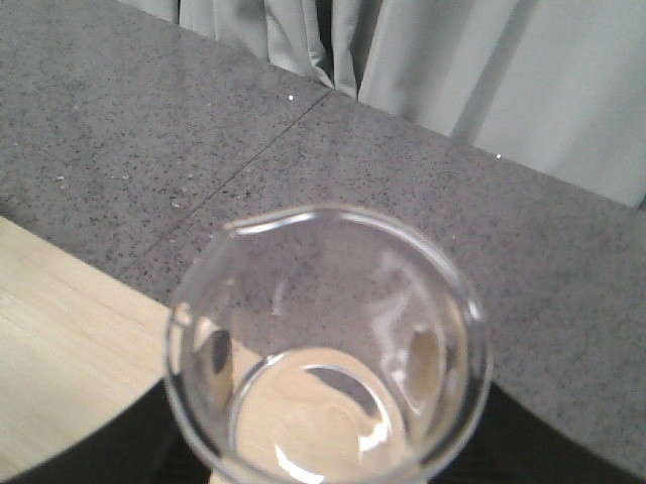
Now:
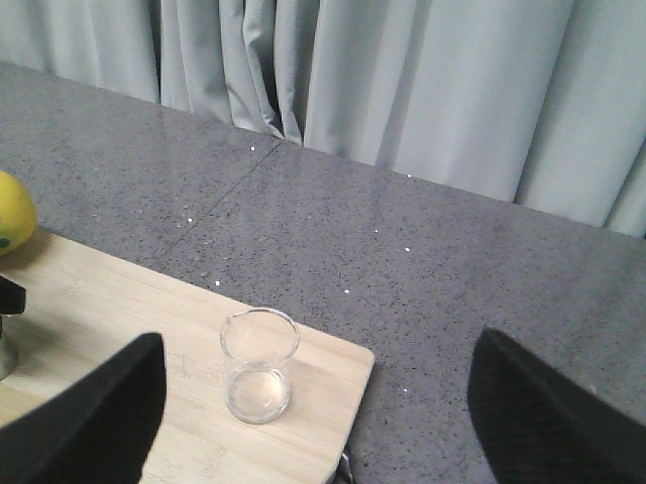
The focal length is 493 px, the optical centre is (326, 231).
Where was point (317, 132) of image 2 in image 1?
[379, 84]
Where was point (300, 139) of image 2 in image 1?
[354, 91]
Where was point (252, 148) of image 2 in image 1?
[291, 97]
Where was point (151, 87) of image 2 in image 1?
[169, 1]
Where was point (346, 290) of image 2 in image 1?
hidden
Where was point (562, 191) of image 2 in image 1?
out of view
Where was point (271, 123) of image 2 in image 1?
[318, 65]
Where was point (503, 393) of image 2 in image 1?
on the gripper
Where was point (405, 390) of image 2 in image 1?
out of view
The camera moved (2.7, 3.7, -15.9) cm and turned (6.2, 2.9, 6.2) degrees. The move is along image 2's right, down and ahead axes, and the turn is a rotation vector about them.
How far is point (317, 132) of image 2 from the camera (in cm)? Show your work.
In image 1: (379, 84)
Lens distortion: small
Corrected for the turn = (379, 84) rotated by (-6.2, -2.9, -6.2) degrees = (340, 137)
Disparity in x = 340 − 317 = 23 px
Pixels from centre = 340 − 326 = 14 px
Depth = (focal length × move right − pixels from centre × move ahead) / disparity = (493 × 2.7 − 14 × (-15.9)) / 23 = (1331.1 − (-222.6)) / 23 = 1553.7 / 23 = 67.6 cm
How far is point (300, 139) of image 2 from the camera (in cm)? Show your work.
In image 1: (354, 91)
Lens distortion: small
Corrected for the turn = (354, 91) rotated by (-6.2, -2.9, -6.2) degrees = (317, 146)
Disparity in x = 317 − 300 = 17 px
Pixels from centre = 317 − 326 = -9 px
Depth = (focal length × move right − pixels from centre × move ahead) / disparity = (493 × 2.7 − (-9) × (-15.9)) / 17 = (1331.1 − 143.1) / 17 = 1188 / 17 = 69.9 cm
